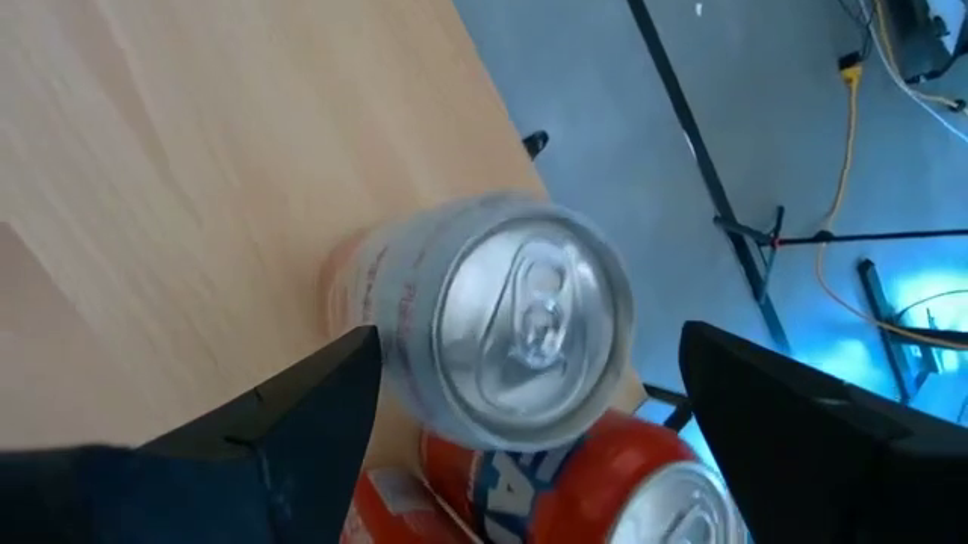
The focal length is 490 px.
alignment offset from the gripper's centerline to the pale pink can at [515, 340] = 0.003 metres left; 0.005 metres up
